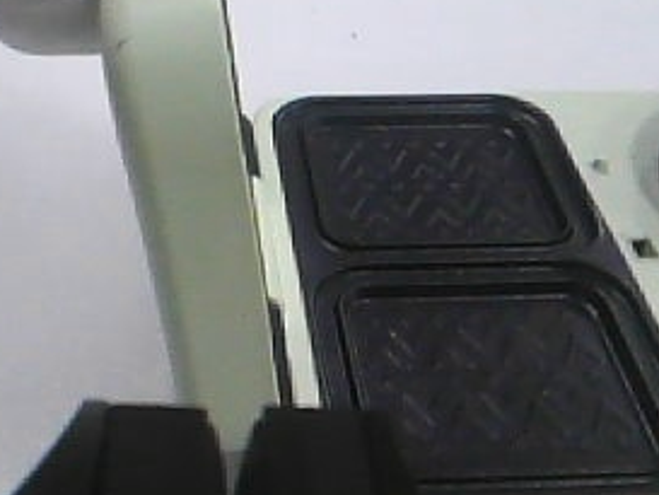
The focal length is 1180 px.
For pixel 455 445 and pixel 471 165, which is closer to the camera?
pixel 455 445

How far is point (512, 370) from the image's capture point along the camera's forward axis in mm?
462

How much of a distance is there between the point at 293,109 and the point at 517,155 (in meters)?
0.109

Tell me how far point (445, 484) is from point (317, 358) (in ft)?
0.233

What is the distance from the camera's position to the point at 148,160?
0.295m

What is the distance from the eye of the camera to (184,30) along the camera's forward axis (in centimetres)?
28.6

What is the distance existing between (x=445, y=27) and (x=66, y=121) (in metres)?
0.255

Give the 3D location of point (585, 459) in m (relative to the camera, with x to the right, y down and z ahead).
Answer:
(0.090, 0.075, 0.431)

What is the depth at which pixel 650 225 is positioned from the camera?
0.529 meters

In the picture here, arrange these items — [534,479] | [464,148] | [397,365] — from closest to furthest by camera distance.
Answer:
[534,479] → [397,365] → [464,148]

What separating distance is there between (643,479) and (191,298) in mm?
192

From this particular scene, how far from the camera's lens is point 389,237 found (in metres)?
0.514

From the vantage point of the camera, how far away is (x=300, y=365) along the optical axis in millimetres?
445

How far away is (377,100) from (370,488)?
49.7 centimetres

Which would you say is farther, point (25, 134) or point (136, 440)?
point (25, 134)

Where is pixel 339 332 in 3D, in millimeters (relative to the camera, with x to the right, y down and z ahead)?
(4, 33, 469)

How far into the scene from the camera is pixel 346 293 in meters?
0.482

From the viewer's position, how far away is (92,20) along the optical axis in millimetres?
320

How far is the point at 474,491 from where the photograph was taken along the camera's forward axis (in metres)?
0.411

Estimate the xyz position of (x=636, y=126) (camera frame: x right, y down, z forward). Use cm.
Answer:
(14.8, -5.9, 58.7)

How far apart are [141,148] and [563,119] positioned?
1.110 ft

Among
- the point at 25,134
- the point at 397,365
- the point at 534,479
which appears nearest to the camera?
the point at 534,479

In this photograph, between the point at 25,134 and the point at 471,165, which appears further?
the point at 25,134
